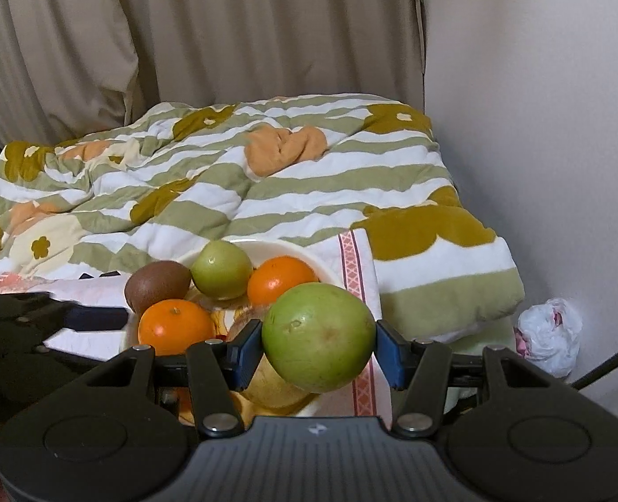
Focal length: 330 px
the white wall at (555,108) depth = 46 centimetres
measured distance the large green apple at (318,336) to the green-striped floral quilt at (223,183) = 67 centimetres
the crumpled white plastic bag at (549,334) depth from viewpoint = 49 centimetres
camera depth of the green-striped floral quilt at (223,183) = 73 centimetres
